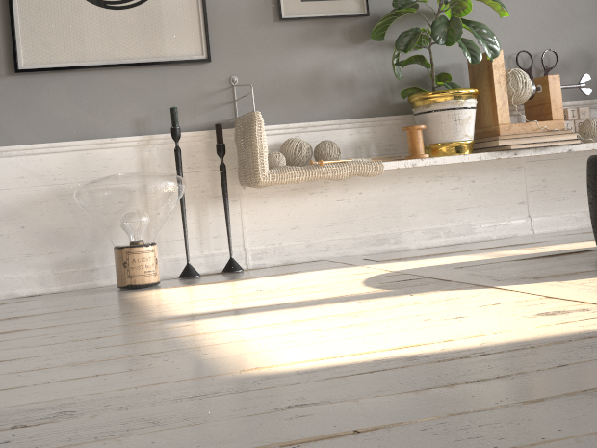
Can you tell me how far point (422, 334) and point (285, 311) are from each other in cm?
57

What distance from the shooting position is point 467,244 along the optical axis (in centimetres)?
383

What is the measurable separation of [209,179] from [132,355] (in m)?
1.79

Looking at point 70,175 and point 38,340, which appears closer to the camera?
point 38,340

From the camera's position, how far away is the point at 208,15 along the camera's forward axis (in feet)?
11.7

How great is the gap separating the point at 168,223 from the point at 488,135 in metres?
1.45

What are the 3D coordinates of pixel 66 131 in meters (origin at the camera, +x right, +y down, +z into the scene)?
(-0.94, -0.37, 3.39)

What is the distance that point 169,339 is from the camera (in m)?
2.01

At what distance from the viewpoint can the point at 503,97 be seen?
372 cm

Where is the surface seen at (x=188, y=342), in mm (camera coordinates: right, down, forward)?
(-252, 269, 1950)

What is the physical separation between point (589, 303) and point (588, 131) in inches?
80.7

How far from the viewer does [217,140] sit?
3483 millimetres

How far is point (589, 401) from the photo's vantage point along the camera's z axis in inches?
48.3

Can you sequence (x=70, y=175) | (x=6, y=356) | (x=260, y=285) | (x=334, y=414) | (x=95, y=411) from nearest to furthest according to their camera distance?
(x=334, y=414), (x=95, y=411), (x=6, y=356), (x=260, y=285), (x=70, y=175)

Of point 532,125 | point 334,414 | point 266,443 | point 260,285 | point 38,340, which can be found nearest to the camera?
point 266,443

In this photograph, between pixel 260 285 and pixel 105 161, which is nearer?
pixel 260 285

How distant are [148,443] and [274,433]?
0.57ft

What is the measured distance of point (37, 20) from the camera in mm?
3322

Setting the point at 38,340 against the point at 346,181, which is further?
the point at 346,181

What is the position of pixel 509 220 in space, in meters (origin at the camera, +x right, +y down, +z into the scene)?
(0.97, -0.02, 4.02)

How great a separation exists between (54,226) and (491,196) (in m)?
1.97

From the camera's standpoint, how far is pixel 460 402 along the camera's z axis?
4.15 ft

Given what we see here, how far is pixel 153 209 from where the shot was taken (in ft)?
10.2
